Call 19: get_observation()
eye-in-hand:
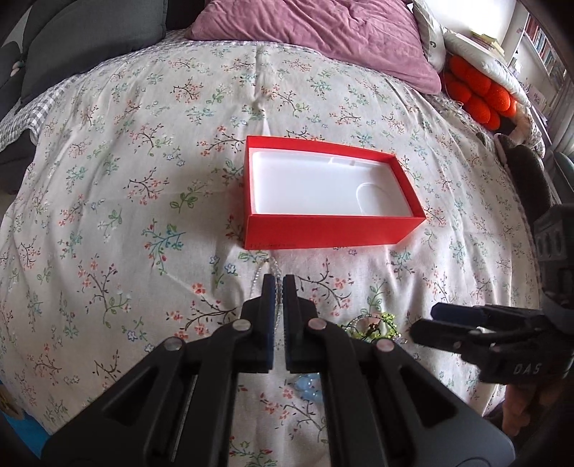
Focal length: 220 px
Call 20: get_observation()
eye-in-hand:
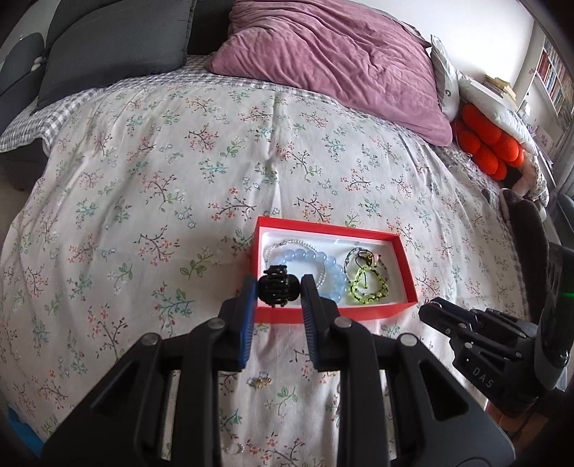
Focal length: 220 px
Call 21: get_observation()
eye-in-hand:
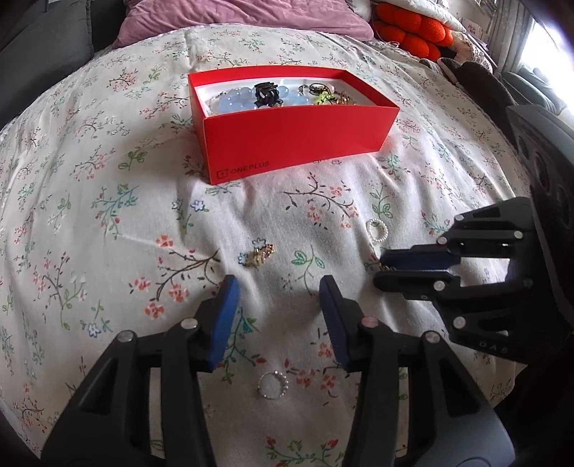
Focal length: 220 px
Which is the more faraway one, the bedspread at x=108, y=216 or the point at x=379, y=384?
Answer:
The bedspread at x=108, y=216
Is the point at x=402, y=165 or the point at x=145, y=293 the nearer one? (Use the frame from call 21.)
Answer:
The point at x=145, y=293
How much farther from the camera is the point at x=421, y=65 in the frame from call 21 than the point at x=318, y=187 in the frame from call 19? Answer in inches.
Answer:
7.3 inches
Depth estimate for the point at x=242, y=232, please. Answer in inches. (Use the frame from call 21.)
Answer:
~5.5 inches
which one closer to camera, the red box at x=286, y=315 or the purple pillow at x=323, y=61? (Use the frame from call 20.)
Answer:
The red box
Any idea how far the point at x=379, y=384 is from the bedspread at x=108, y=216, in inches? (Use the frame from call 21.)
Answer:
~7.1 inches
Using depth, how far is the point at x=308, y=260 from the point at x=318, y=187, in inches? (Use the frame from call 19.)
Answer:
~2.7 inches
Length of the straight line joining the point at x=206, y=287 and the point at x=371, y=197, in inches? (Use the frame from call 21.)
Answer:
~5.6 inches
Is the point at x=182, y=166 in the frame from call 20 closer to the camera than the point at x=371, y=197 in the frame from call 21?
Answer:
No
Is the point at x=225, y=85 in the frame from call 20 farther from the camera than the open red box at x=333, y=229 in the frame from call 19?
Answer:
Yes
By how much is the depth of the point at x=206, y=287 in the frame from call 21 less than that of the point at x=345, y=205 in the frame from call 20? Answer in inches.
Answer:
8.1 inches
